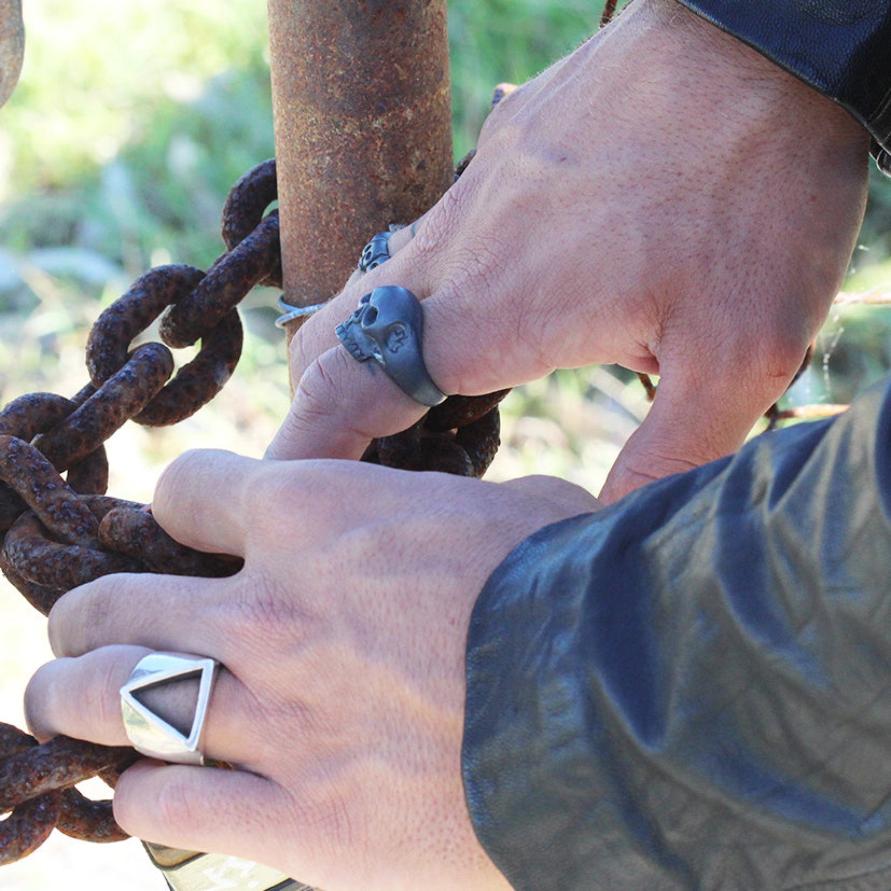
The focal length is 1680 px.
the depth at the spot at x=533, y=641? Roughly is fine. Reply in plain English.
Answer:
The estimated depth of the spot at x=533, y=641 from the camera is 287 millimetres.
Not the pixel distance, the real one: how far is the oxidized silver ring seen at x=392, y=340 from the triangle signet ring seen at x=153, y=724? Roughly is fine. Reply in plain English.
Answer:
Taking depth into account, the oxidized silver ring seen at x=392, y=340 and the triangle signet ring seen at x=153, y=724 are 100 millimetres apart.
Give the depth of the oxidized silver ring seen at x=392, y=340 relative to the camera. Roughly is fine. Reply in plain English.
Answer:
The distance from the camera to the oxidized silver ring seen at x=392, y=340 is 366 millimetres.
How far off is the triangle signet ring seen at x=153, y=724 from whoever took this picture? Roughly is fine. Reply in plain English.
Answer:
The range from the camera to the triangle signet ring seen at x=153, y=724 is 318 millimetres.
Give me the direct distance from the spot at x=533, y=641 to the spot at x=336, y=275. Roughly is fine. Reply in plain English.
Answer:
A string stretched from the spot at x=533, y=641 to the spot at x=336, y=275 would measure 142 millimetres.
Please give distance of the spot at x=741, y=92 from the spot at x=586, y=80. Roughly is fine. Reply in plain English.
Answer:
Measured in 3D, the distance from the spot at x=741, y=92 to the spot at x=586, y=80 is 39 millimetres.
